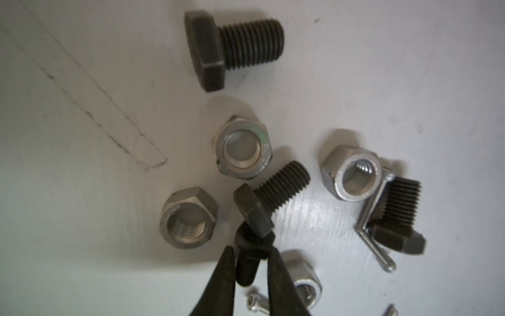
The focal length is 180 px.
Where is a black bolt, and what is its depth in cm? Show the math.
Position in the image: (392, 231)
Edge pixels: (394, 249), (412, 180)
Size in pixels = sqrt((412 - 394)**2 + (249 - 180)**2) = 71 px
True size ~ 3.4 cm
Depth = focal length * true size / size in pixels = 180 * 3.4 / 71 = 8.6 cm
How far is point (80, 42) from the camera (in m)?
0.07
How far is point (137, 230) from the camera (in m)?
0.09
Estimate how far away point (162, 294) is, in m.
0.10
